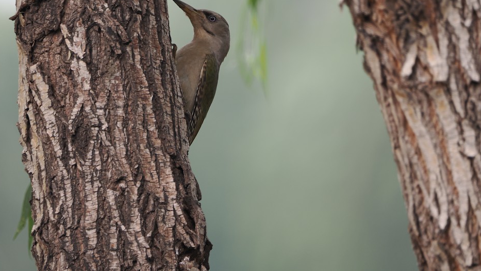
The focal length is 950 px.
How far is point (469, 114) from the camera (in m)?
0.664
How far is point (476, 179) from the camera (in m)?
0.662
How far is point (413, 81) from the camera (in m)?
0.668
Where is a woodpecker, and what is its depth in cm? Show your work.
Position in the image: (201, 63)
Edges: (191, 143), (207, 10)
Size in the image = sqrt((207 - 191)^2 + (143 - 10)^2) = 134 px
Actual size: about 17.0 cm
Depth = focal length * actual size / size in the image = 950 * 17.0 / 134 = 120.5 cm
